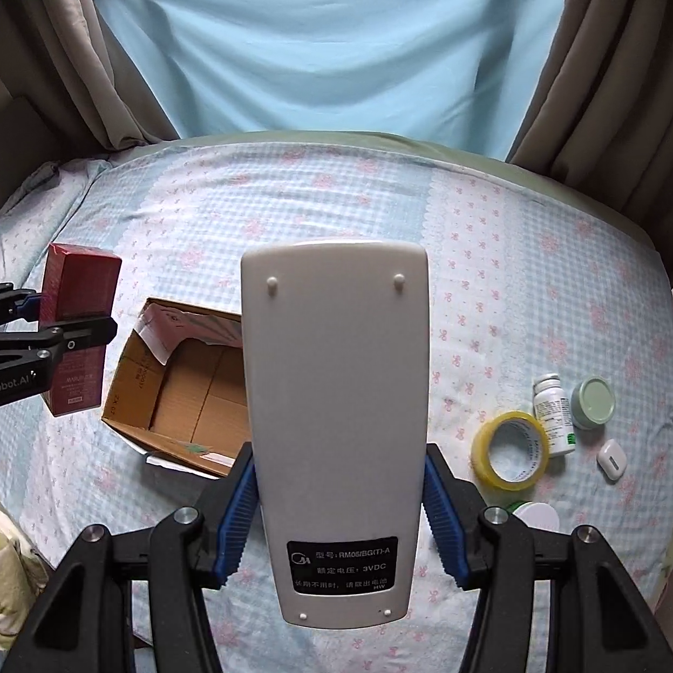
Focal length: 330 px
I'd like to know the width of the white remote at pixel <338, 430>. (in centimetres) Digits only.
5.3
The white remote at pixel <338, 430> or the tape roll at pixel <511, 450>: which one is nearer the camera?
white remote
Please estimate how far the white remote at pixel <338, 430> lies from the pill bottle at pixel <554, 419>. (in centimetres) Digits only.
36.8
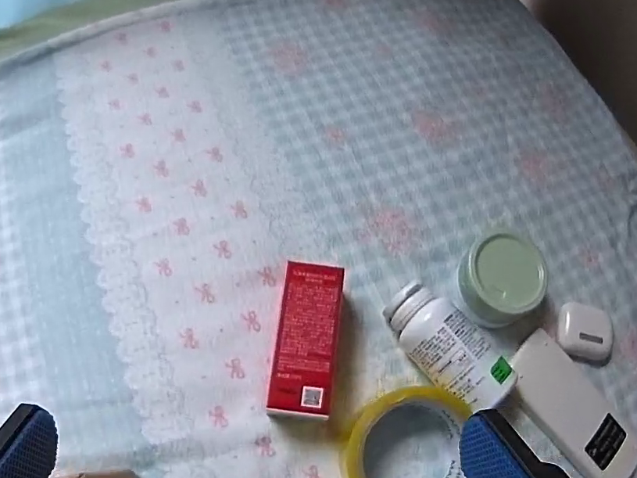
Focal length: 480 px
I'd like to know the width of the red carton at pixel <307, 340>. (in centimetres) Digits only.
4.3
Please estimate how far the red carton at pixel <307, 340> lies from the green-lidded jar at pixel <500, 277>. (in centimetres) Digits only.
16.0
